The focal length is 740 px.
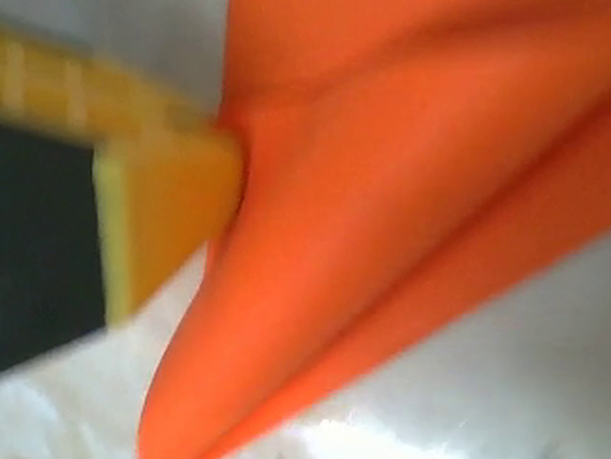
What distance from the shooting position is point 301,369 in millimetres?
137

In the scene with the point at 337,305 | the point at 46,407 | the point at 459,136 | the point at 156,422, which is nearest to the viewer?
the point at 459,136

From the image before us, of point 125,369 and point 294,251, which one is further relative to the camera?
point 125,369

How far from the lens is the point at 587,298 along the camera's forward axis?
11.6cm

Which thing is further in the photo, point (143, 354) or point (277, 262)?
point (143, 354)

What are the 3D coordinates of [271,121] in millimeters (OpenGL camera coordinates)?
(-7, 21, -144)

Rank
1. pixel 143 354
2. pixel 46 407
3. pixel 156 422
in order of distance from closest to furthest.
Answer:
pixel 156 422
pixel 143 354
pixel 46 407

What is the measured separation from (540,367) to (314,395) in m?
0.043

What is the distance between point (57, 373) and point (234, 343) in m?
0.085

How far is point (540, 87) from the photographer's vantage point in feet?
0.319

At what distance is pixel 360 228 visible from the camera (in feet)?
0.368

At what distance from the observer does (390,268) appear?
0.117m

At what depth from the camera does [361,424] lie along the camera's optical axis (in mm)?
140

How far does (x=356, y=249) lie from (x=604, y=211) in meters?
0.037

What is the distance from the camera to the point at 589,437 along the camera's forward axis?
0.117 meters

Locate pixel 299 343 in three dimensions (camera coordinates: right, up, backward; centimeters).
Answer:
(-0.1, -2.0, -12.6)

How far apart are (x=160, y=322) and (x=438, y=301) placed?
2.80 inches

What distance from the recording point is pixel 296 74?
144 mm

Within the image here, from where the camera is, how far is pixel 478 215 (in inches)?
4.70

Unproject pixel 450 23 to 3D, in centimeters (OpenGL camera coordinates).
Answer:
(2.4, 3.4, -12.4)

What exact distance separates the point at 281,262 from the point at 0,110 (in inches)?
1.95

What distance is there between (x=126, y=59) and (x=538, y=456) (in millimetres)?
121
